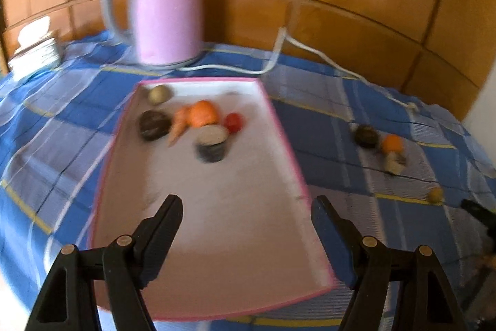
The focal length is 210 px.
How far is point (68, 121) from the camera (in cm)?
25.1
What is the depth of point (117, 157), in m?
0.200
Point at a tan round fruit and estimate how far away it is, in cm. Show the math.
Pixel: (160, 94)
Opposite edges: (148, 100), (171, 88)
Span in the image = √((171 - 148)² + (100 - 88)²) = 26 px
Real span ≈ 3.7 cm
Distance from the camera = focal length × real span / span in the image = 210 × 3.7 / 26 = 29.9 cm
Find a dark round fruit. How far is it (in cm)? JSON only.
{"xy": [155, 125], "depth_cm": 23.2}
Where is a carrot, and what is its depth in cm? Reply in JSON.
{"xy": [180, 126], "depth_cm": 24.7}
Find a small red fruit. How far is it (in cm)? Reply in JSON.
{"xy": [234, 122], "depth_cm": 25.3}
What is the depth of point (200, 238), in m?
0.167
